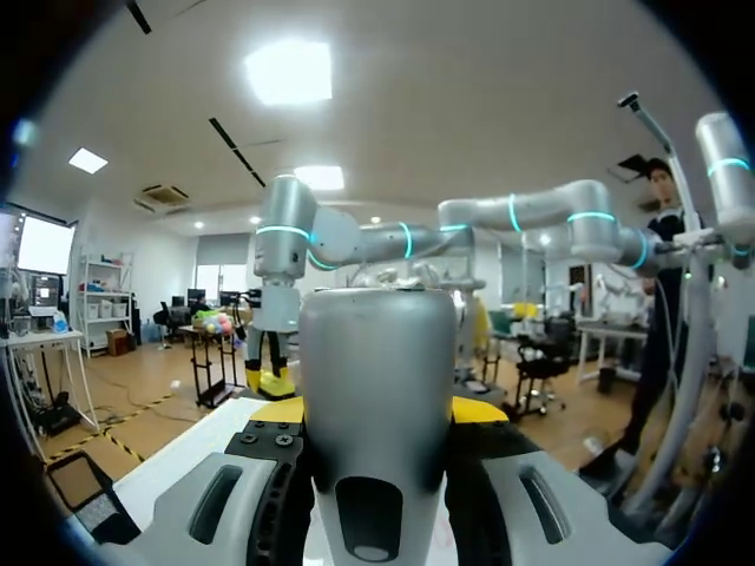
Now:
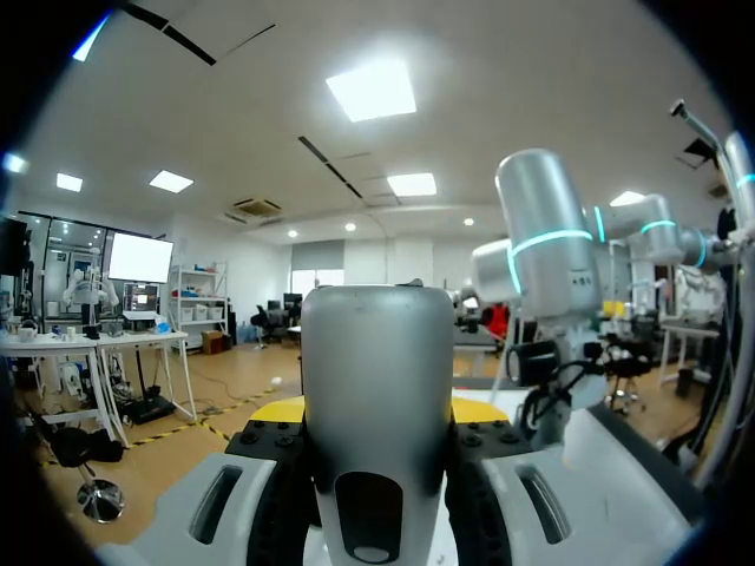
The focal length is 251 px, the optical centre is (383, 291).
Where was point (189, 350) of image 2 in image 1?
[95, 351]
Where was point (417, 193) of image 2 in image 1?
[324, 187]
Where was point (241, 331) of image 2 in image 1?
[145, 330]
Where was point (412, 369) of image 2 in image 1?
moved
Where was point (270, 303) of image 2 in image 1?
[175, 299]
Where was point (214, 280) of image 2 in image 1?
[119, 273]
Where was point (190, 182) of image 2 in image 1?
[104, 162]
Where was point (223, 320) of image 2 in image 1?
[127, 317]
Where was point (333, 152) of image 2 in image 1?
[242, 138]
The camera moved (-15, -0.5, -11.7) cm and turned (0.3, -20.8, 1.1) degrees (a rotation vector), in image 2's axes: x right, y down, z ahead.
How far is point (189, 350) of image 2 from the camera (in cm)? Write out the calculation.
In image 1: (95, 351)
Lens distortion: too large to triangulate
Depth ~ 325.4 cm
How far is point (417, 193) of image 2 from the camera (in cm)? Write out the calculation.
In image 1: (324, 187)
Lens distortion: too large to triangulate
Depth ~ 353.6 cm
